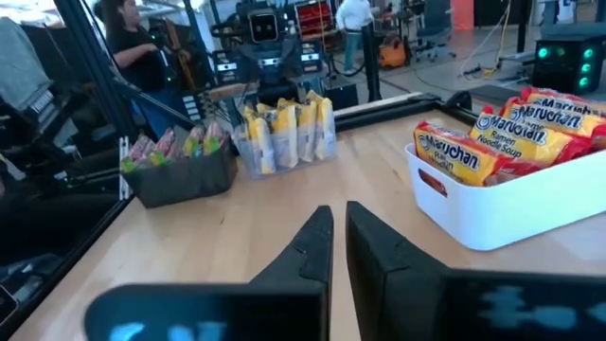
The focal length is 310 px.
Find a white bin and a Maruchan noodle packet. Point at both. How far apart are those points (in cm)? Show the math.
White bin: pixel (493, 216), depth: about 28.9 cm
Maruchan noodle packet: pixel (543, 146), depth: about 29.1 cm
Gap across the image: about 8.3 cm
Depth gap = 29.1 - 28.9 = 0.2 cm
Distance = sqrt(gap across the image^2 + depth gap^2) = sqrt(8.3^2 + 0.2^2) = 8.3 cm
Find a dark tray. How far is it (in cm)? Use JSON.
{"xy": [194, 178], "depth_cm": 54.9}
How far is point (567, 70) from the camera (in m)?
2.65
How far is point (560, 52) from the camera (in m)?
2.67
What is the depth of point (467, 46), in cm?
408.3
